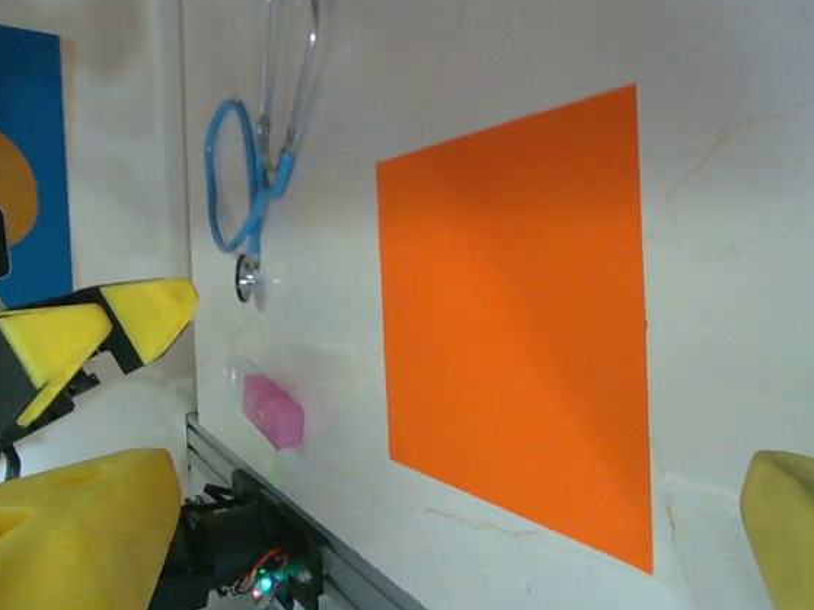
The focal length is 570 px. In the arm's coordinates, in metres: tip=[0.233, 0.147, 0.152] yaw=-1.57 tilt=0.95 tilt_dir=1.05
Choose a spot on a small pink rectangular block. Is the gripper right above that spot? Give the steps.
Small pink rectangular block: pixel (271, 408)
Where the gripper would land: (799, 366)
Offset right in the picture ≈ -0.405 m
Offset up in the picture ≈ -0.105 m
Picture right, in the arm's axes = (cos(yaw), sin(yaw)) = (cos(-1.57), sin(-1.57)) = (0.001, -1.000)
Picture up, in the arm's axes = (-sin(yaw), cos(yaw)) = (1.000, 0.001)
Move = offset right * picture right + offset up * picture up = -0.405 * (0.001, -1.000) + (-0.105) * (1.000, 0.001) = (-0.105, 0.405) m
New position = tip + move = (0.233, 0.147) + (-0.105, 0.405) = (0.128, 0.552) m
Length of the move = sqrt((-0.105)^2 + 0.405^2) = 0.418 m
Lined up (within 0.02 m)? 0.418 >= 0.02, so no
